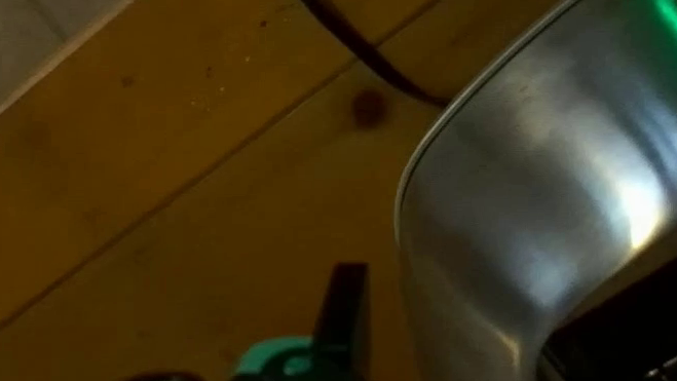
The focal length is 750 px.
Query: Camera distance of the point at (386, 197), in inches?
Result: 14.4
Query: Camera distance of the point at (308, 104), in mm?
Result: 355
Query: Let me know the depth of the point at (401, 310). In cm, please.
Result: 38.4
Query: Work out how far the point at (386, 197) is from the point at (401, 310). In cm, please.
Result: 6.2
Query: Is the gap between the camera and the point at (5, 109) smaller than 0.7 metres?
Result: yes
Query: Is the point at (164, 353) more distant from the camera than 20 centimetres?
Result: yes
